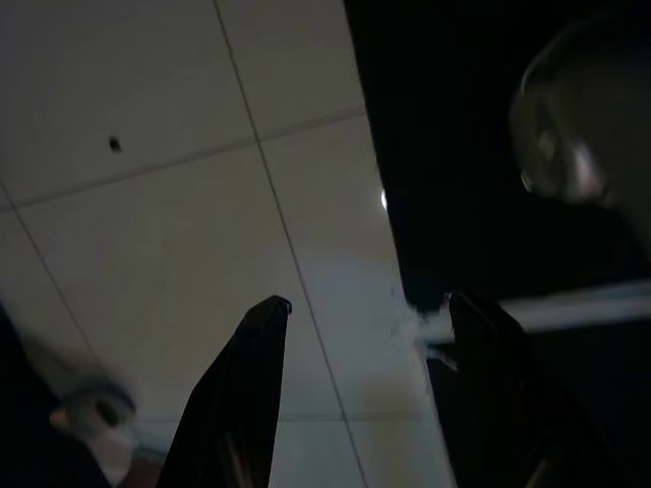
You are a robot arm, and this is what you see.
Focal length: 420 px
Tell me how far into the scene the spot at (327, 473) sits, measured from the camera. Report lengths in inches.
34.8 inches.

Tell me how far into the scene the spot at (252, 143) sits, measured from the camera. Report lengths in inches.
26.8 inches.

Tell me how far into the scene the spot at (47, 241) sits, measured from the camera. Report lengths in inches.
33.8 inches.

Tell me how far into the scene the spot at (19, 302) sits, measured from the camera. Report lengths in inches.
36.0 inches.

Tell me how far into the scene the spot at (290, 102) sits, measured from the camera. Report lengths in inches.
25.1 inches.

